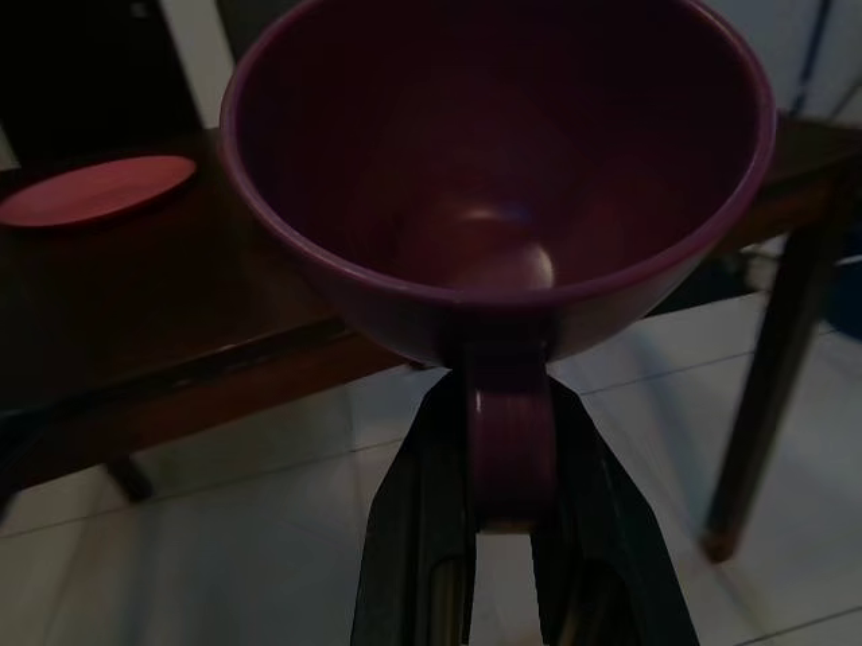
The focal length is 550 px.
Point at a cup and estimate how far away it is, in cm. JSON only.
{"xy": [499, 175], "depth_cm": 15.5}
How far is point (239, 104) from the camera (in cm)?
8.6
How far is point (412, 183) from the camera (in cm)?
15.3
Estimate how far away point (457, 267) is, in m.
0.153
